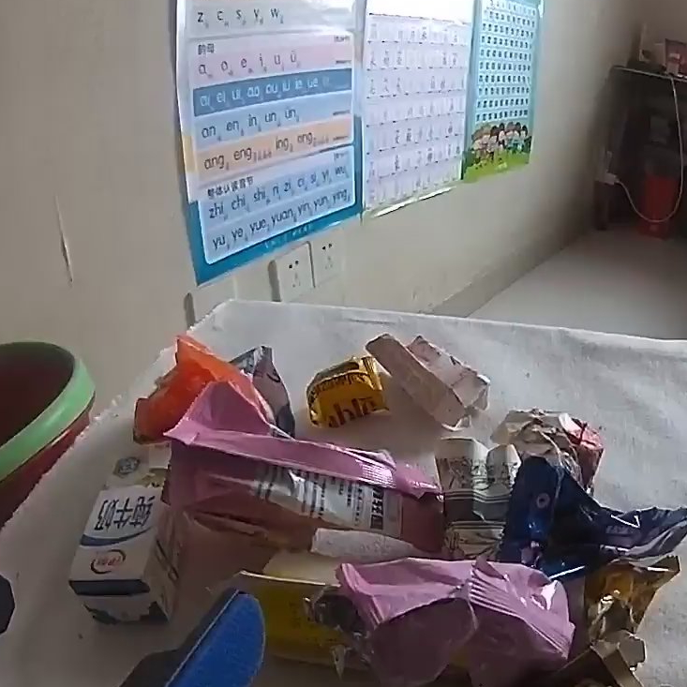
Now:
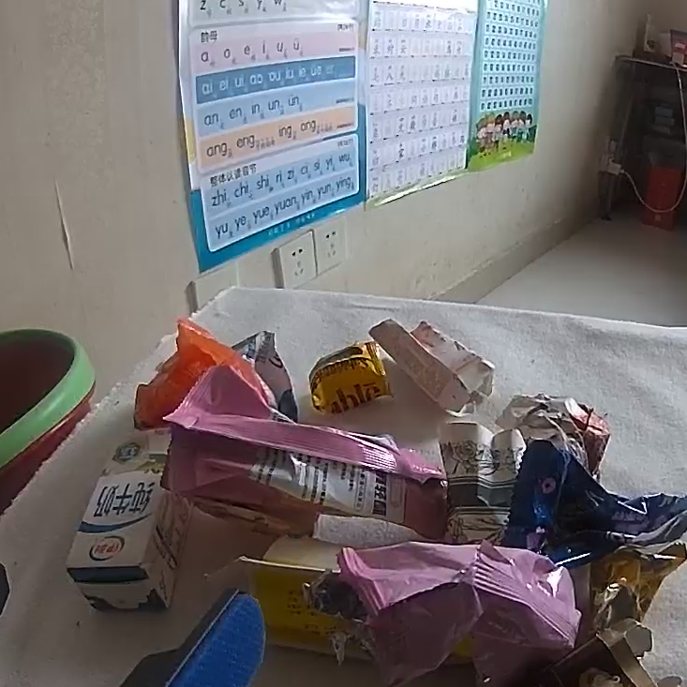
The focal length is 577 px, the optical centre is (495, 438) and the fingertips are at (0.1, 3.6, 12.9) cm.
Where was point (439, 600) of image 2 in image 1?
[436, 615]
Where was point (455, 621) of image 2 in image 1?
[451, 635]
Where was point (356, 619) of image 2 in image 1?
[355, 633]
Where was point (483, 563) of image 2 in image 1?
[478, 579]
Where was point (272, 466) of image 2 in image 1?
[271, 481]
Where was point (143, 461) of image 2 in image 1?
[144, 475]
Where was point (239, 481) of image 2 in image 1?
[239, 496]
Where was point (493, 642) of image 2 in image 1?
[489, 654]
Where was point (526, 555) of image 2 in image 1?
[520, 570]
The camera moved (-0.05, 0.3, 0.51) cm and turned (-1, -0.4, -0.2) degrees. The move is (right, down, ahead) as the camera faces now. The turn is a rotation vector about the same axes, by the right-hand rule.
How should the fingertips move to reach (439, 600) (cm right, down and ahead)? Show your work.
In image 1: (436, 615)
Lens distortion: small
Corrected for the turn = (436, 615) rotated by (1, 0.4, 0.2) degrees = (440, 604)
Disparity in y = 604 - 600 = 4 px, too small to triangulate
Depth by eye ≈ 15.3 cm
Right of the camera ≈ -1.5 cm
Down from the camera ≈ 4.5 cm
Offset = (right, down, depth) - fingertips = (-1.5, 4.5, 15.3) - (0.1, 3.6, 12.9) = (-1.6, 0.9, 2.4) cm
Between the fingers? no
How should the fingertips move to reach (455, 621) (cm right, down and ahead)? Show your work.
In image 1: (451, 635)
Lens distortion: small
Corrected for the turn = (451, 635) rotated by (1, 0.4, 0.2) degrees = (455, 624)
Disparity in y = 624 - 621 = 3 px, too small to triangulate
Depth by eye ≈ 15.6 cm
Right of the camera ≈ -1.1 cm
Down from the camera ≈ 5.2 cm
Offset = (right, down, depth) - fingertips = (-1.1, 5.2, 15.6) - (0.1, 3.6, 12.9) = (-1.2, 1.6, 2.7) cm
Between the fingers? no
